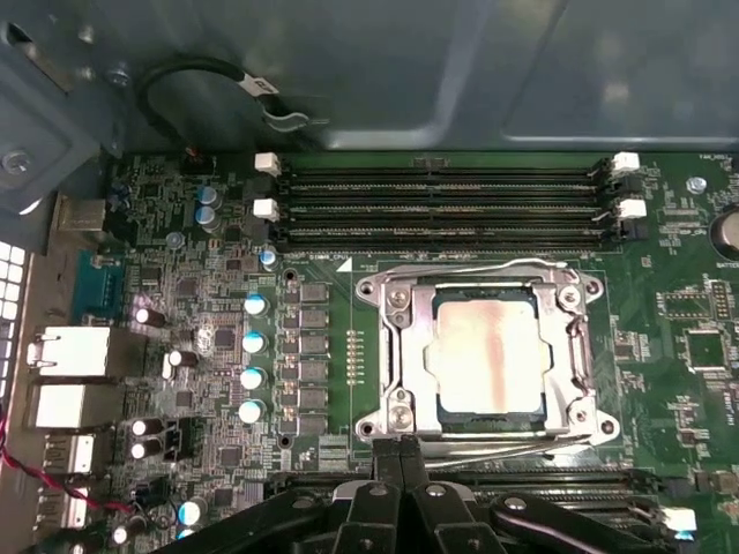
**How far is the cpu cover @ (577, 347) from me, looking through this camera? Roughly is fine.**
~0.18 meters

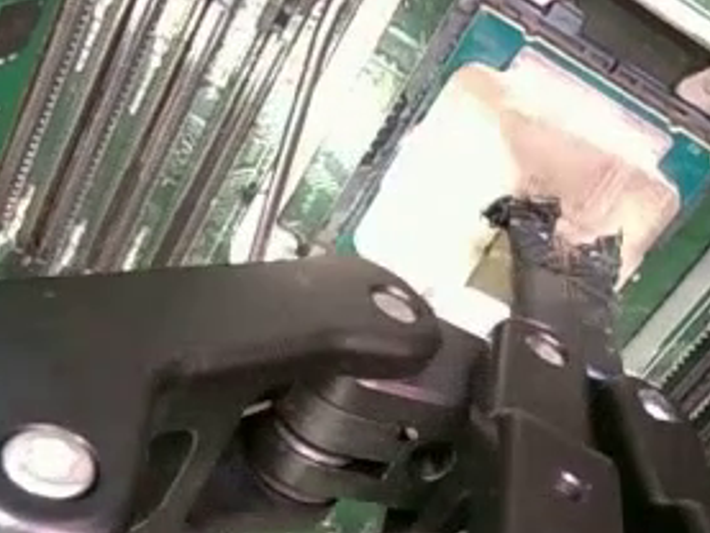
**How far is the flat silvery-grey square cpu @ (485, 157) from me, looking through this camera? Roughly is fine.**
~0.16 meters

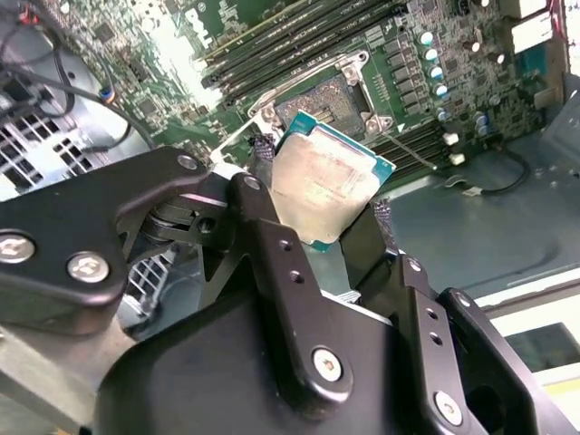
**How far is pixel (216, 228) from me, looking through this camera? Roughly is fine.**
~0.11 meters

